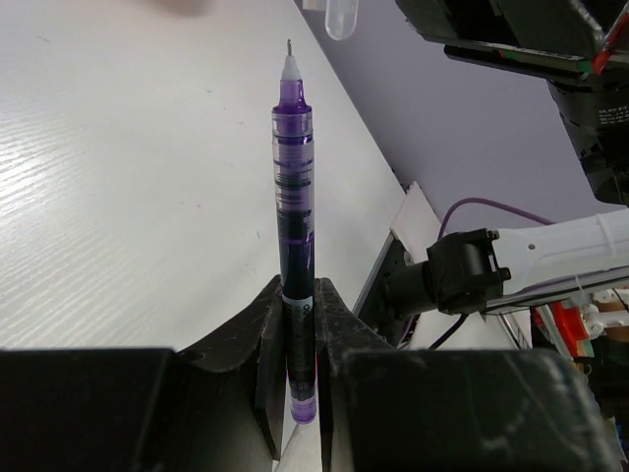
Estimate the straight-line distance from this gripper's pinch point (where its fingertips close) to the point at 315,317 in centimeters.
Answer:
5.1

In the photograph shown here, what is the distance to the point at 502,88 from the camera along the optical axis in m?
0.603

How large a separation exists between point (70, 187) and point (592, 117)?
0.300 meters

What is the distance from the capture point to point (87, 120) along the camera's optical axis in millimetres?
270

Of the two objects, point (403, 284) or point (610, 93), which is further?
point (403, 284)

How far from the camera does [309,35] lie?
0.593 metres

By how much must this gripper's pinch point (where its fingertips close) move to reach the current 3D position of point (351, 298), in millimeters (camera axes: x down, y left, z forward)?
(50, -46, 302)

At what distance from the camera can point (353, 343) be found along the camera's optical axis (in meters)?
0.081

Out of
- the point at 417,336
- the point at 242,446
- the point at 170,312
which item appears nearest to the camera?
the point at 242,446

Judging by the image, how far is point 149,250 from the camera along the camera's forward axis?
0.276 meters

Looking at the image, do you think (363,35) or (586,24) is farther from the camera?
(363,35)

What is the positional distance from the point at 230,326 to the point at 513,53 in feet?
0.375

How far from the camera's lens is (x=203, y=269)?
306mm

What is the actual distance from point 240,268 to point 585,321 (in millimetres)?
1322

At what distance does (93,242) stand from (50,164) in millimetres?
55

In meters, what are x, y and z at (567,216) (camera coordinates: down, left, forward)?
(-0.043, -0.436, 0.664)

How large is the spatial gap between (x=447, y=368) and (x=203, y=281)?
0.946ft

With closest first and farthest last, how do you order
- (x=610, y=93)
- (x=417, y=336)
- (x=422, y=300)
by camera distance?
1. (x=610, y=93)
2. (x=422, y=300)
3. (x=417, y=336)

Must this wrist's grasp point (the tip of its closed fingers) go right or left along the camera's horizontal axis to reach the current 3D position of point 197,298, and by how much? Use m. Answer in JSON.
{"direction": "left", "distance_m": 0.086}

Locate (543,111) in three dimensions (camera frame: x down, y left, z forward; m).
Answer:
(-0.204, -0.355, 0.597)

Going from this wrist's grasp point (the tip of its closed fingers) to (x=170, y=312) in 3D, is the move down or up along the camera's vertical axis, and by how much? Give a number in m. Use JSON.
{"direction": "down", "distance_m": 0.034}

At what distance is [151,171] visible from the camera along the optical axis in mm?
298

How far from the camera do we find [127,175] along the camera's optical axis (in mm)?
280

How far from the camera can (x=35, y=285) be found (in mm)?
215

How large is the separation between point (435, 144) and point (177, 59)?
1.564ft

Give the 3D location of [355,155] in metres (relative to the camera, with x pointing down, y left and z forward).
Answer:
(-0.129, -0.057, 0.581)

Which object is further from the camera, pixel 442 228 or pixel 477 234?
pixel 442 228
